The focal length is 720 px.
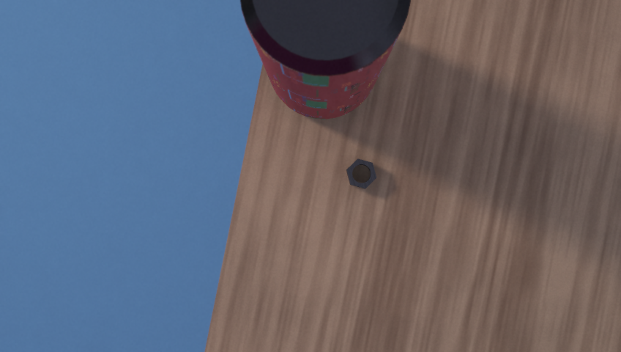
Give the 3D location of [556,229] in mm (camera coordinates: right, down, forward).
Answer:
(119, 26, 349)

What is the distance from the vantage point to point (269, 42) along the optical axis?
0.721ft

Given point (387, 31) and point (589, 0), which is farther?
point (589, 0)

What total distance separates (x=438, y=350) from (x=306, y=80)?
0.17m

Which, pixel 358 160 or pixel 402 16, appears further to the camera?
pixel 358 160

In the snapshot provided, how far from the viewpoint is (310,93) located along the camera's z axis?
0.866ft

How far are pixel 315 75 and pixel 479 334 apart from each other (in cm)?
18.3

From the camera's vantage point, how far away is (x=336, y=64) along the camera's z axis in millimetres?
219

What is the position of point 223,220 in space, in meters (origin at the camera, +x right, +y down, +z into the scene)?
(-0.127, 0.065, 1.062)

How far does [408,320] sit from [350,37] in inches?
6.90

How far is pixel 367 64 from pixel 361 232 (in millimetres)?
142

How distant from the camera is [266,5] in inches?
8.61

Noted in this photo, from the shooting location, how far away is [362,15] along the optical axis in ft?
0.72

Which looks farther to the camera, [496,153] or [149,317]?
[149,317]

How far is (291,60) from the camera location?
220mm

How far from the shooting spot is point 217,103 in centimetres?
106.7

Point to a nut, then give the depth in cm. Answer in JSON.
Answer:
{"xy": [371, 173], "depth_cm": 34.4}

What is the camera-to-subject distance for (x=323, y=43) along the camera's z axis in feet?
0.71
